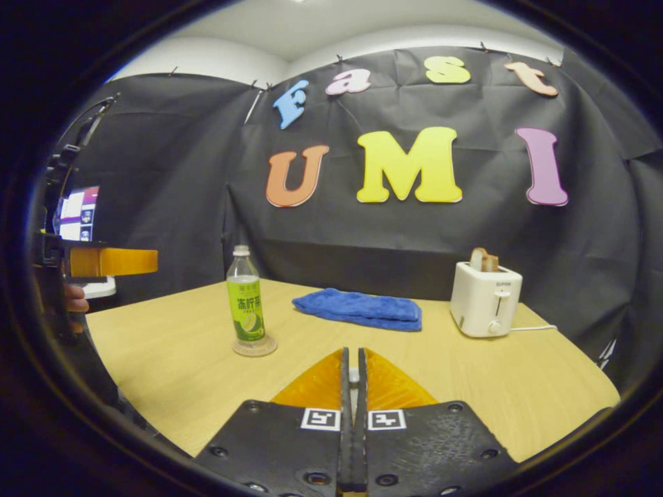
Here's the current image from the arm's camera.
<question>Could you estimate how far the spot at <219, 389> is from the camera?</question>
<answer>236 millimetres</answer>
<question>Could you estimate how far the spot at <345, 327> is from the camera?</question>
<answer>495 millimetres</answer>
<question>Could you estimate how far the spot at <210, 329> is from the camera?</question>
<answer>433 millimetres</answer>
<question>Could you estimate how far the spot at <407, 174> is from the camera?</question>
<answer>654 millimetres</answer>
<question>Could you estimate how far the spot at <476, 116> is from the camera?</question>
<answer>494 millimetres</answer>
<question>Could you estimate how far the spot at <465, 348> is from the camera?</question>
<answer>347 millimetres</answer>
